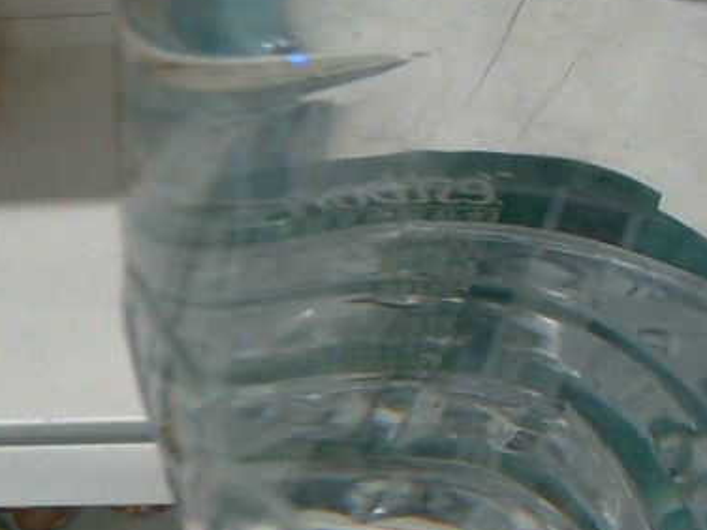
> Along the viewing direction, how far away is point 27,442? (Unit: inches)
The camera is separated from point 27,442 by 11.2 inches.
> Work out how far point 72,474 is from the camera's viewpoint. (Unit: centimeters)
Point 72,474 sits 28.6 centimeters from the camera.
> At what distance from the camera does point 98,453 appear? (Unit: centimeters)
The estimated depth of point 98,453 from the camera is 28.1 centimeters.
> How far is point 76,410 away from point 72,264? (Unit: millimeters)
A string stretched from point 76,410 to point 72,264 would measure 93 millimeters.
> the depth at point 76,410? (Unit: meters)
Point 76,410 appears at a camera distance of 0.286 meters.
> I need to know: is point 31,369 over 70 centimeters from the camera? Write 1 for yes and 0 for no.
0
